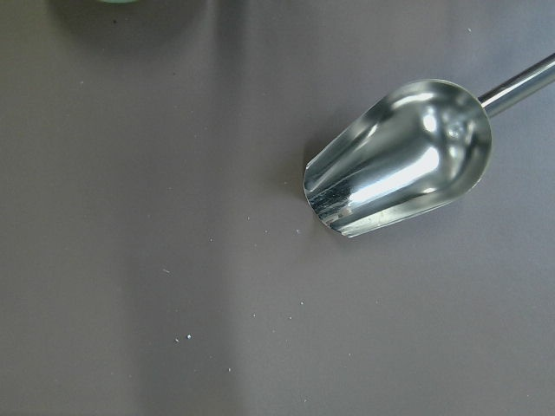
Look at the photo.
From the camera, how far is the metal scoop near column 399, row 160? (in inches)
Roughly 12.7 inches.
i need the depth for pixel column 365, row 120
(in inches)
Roughly 12.5 inches from the viewpoint.
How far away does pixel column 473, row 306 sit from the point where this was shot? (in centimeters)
I'd say 35.1 centimeters.
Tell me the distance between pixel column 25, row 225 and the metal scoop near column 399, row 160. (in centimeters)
Around 31.9 centimeters, point to point.
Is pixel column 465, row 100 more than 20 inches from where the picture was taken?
No.
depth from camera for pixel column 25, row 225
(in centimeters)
Roughly 34.3 centimeters from the viewpoint.
